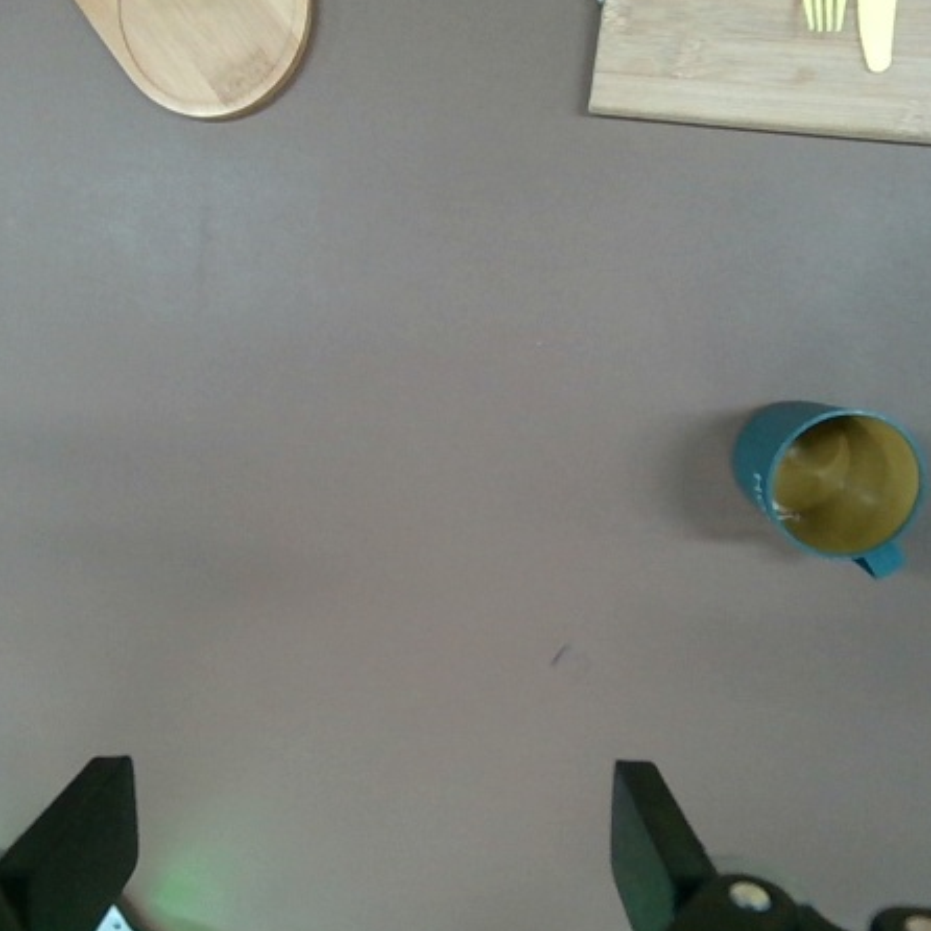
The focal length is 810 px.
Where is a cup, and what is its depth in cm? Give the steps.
Pixel: (831, 474)
Edges: (802, 547), (855, 409)
Apparent size = √((855 - 802)² + (547 - 409)²) = 148 px
Actual size ≈ 9.0 cm
Depth = focal length · actual size / apparent size = 810 · 9.0 / 148 = 49.3 cm
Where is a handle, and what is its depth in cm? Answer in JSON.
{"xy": [884, 562], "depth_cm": 45.6}
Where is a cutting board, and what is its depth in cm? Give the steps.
Pixel: (211, 53)
Edges: (111, 54), (303, 54)
Apparent size = 303 - 111 = 192 px
Actual size ≈ 13.0 cm
Depth = focal length · actual size / apparent size = 810 · 13.0 / 192 = 54.8 cm
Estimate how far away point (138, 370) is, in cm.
58.0
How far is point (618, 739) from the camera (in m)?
0.586
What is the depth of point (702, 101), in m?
0.482
